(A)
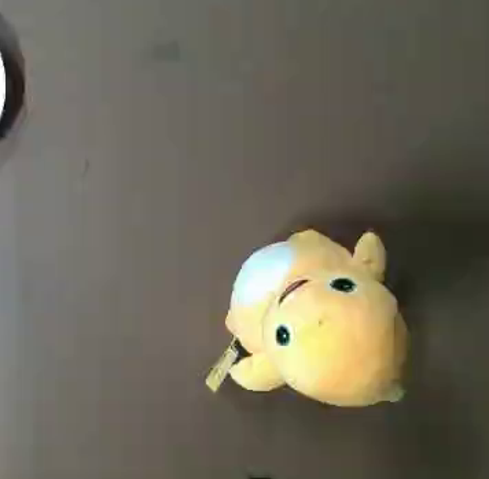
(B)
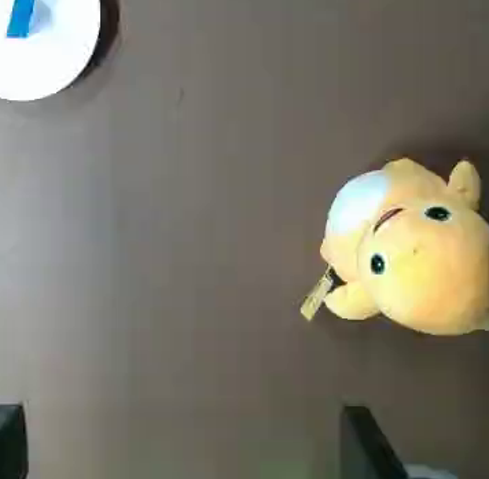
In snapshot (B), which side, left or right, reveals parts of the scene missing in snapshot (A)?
left
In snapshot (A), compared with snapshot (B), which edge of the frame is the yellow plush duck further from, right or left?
right
